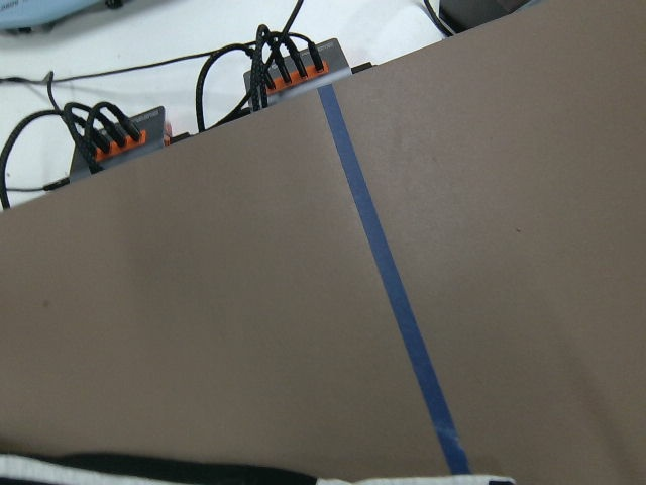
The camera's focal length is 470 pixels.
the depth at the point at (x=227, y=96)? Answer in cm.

44.9 centimeters

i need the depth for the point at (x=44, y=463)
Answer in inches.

10.4 inches

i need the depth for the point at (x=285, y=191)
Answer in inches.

11.7 inches

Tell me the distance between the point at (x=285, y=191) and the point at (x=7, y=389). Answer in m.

0.213 meters

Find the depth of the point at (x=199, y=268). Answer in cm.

29.2 centimeters

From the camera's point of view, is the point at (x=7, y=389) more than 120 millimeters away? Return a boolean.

true

